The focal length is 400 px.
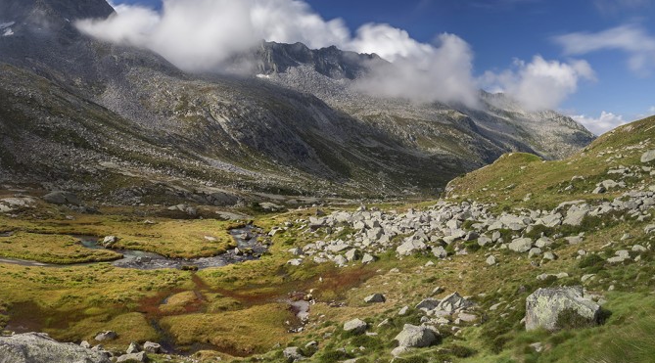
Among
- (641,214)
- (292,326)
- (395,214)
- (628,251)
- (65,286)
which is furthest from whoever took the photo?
(395,214)

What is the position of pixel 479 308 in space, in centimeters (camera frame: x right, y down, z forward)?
(975, 831, 2706)

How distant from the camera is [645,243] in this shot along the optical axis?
26776 millimetres

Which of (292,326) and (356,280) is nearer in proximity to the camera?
(292,326)

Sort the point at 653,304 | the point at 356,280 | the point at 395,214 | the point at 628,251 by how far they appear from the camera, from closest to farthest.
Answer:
the point at 653,304 < the point at 628,251 < the point at 356,280 < the point at 395,214

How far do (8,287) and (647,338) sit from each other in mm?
67502

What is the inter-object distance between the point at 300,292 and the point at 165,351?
18476 mm

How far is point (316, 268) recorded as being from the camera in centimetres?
5649

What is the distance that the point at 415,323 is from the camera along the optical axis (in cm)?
2720

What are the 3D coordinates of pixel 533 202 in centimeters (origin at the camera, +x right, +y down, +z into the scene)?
(2663, 272, 5477)

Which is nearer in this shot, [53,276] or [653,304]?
[653,304]

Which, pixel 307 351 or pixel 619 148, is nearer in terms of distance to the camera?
pixel 307 351

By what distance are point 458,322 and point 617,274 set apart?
895 cm

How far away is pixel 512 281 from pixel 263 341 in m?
21.7

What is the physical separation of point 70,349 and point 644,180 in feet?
179

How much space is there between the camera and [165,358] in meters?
29.6

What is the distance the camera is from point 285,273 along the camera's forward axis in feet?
192

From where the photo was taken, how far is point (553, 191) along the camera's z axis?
5634cm

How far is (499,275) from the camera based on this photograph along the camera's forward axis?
108 feet

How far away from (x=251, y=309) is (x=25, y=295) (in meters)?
31.1

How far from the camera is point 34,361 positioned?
16114mm

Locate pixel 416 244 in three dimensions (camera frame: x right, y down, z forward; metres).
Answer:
(10.42, 7.53, 49.00)

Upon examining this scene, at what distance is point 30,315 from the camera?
44458 millimetres
